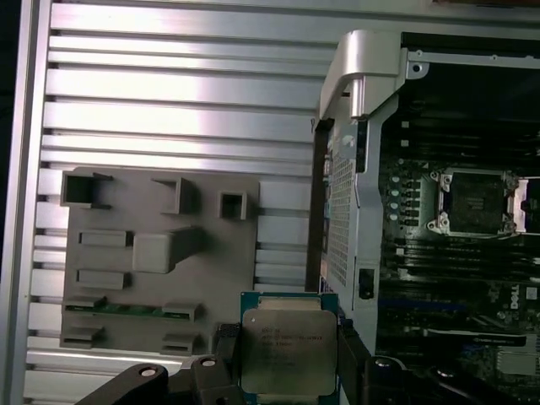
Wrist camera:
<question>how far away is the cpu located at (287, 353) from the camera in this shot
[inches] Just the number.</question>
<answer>5.9</answer>
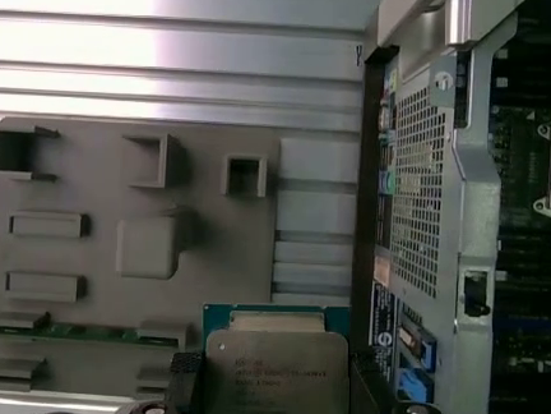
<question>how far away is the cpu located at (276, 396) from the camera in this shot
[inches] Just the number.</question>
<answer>6.1</answer>
